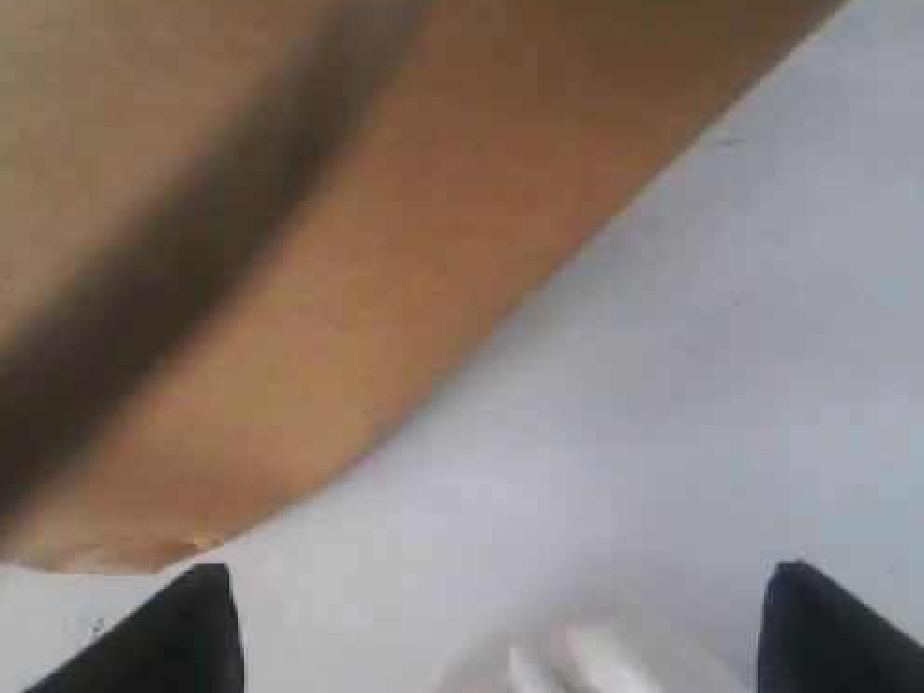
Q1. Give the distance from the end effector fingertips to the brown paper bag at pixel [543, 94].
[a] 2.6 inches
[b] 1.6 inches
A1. a

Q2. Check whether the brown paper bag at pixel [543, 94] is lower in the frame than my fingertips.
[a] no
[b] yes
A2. a

